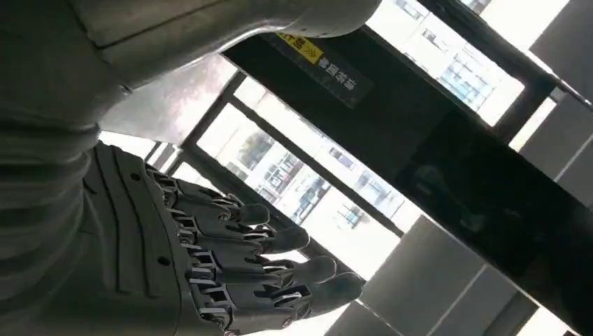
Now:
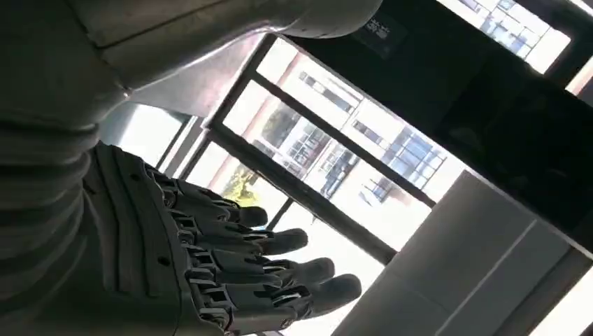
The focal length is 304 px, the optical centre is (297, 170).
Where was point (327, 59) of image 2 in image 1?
[296, 105]
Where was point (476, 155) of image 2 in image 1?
[431, 201]
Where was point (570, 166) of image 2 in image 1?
[516, 217]
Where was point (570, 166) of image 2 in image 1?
[516, 216]
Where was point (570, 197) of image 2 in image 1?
[516, 245]
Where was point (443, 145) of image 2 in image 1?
[401, 191]
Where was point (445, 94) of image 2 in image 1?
[406, 144]
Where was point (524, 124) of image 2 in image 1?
[476, 176]
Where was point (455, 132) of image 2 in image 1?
[414, 180]
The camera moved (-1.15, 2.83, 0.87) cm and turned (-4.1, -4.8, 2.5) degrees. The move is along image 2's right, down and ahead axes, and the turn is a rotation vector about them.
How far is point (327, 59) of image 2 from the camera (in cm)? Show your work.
In image 1: (296, 105)
Lens distortion: small
Corrected for the turn = (296, 105) rotated by (4.1, 4.8, -2.5) degrees = (318, 81)
Disparity in y = 81 - 59 = 22 px
Pixels from centre = 81 - 170 = -89 px
Depth = (focal length * move down - pixels from centre * move ahead) / disparity = (304 * 2.83 - (-89) * 0.87) / 22 = (860.32 - (-77.43)) / 22 = 937.75 / 22 = 42.6 cm
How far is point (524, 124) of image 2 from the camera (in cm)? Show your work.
In image 1: (476, 176)
Lens distortion: small
Corrected for the turn = (476, 176) rotated by (4.1, 4.8, -2.5) degrees = (512, 145)
Disparity in y = 145 - 124 = 21 px
Pixels from centre = 145 - 170 = -25 px
Depth = (focal length * move down - pixels from centre * move ahead) / disparity = (304 * 2.83 - (-25) * 0.87) / 21 = (860.32 - (-21.75)) / 21 = 882.07 / 21 = 42.0 cm
